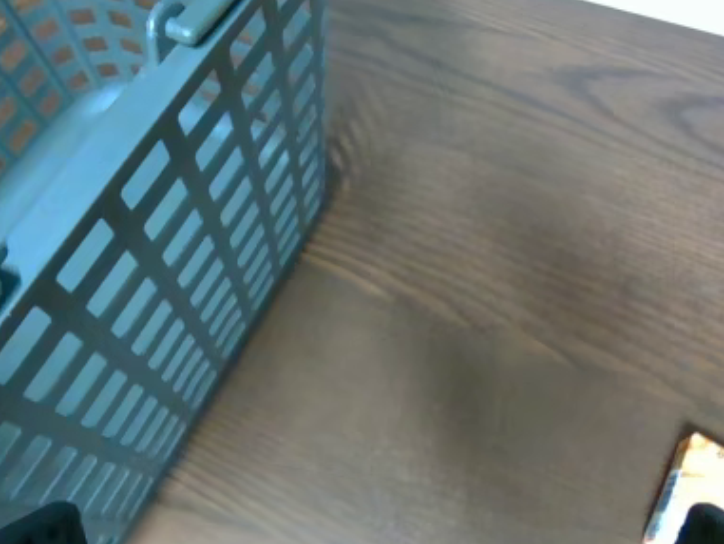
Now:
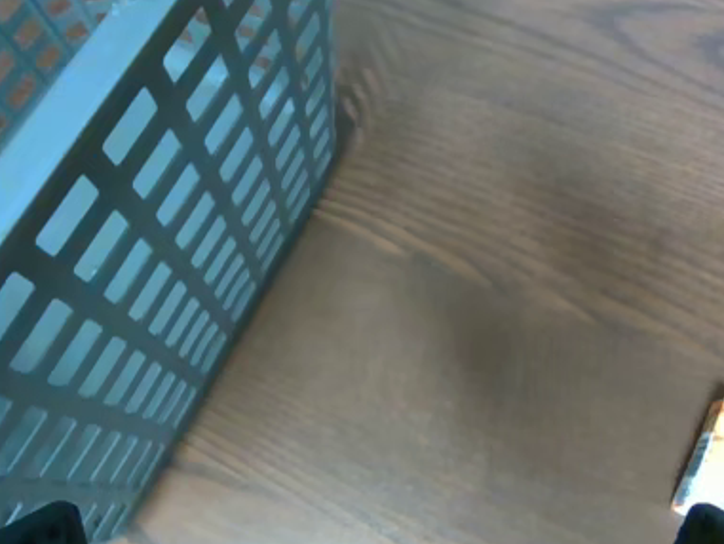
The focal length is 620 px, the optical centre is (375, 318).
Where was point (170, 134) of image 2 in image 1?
[179, 182]
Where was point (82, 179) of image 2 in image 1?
[100, 222]
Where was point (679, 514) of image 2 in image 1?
out of view
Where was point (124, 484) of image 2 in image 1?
[114, 516]
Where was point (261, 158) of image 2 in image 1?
[257, 205]
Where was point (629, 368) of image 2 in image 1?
[602, 407]
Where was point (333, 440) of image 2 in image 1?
[318, 476]
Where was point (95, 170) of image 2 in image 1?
[113, 214]
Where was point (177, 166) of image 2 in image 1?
[184, 211]
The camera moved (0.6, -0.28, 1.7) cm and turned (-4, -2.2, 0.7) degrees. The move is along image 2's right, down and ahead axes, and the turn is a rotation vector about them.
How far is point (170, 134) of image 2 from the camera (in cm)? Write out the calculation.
In image 1: (179, 182)
Lens distortion: small
Without the rotation = (179, 182) rotated by (4, 2.2, -0.7) degrees = (200, 140)
Parallax in x = 200 - 170 = 30 px
Pixels from centre = 200 - 375 = -175 px
Depth = (focal length * move right - pixels from centre * move ahead) / parallax = (620 * 0.6 - (-175) * 1.7) / 30 = (372 - (-297.5)) / 30 = 669.5 / 30 = 22.3 cm
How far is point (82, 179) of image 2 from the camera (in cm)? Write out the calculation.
In image 1: (100, 222)
Lens distortion: small
Without the rotation = (100, 222) rotated by (4, 2.2, -0.7) degrees = (123, 182)
Parallax in x = 123 - 82 = 41 px
Pixels from centre = 123 - 375 = -252 px
Depth = (focal length * move right - pixels from centre * move ahead) / parallax = (620 * 0.6 - (-252) * 1.7) / 41 = (372 - (-428.4)) / 41 = 800.4 / 41 = 19.5 cm
